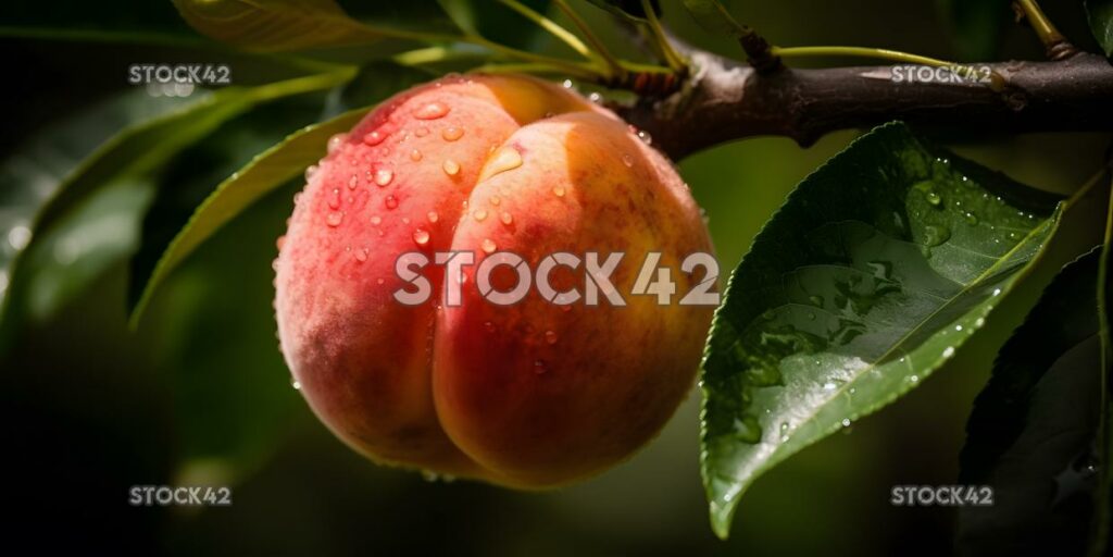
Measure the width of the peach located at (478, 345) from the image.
0.07 m
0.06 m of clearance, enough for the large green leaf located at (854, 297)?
Yep
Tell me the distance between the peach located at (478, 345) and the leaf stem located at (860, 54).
0.08 m
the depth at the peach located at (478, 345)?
0.28 m
